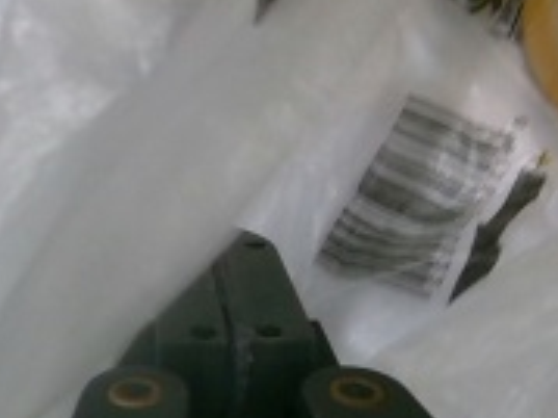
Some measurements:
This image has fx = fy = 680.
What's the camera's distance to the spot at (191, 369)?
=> about 7.7 centimetres
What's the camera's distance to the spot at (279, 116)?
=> about 12.8 centimetres
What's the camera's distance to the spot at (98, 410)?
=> about 6.6 centimetres
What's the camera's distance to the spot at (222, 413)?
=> about 7.8 centimetres
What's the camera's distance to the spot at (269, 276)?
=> about 9.2 centimetres
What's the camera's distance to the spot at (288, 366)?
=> about 7.9 centimetres
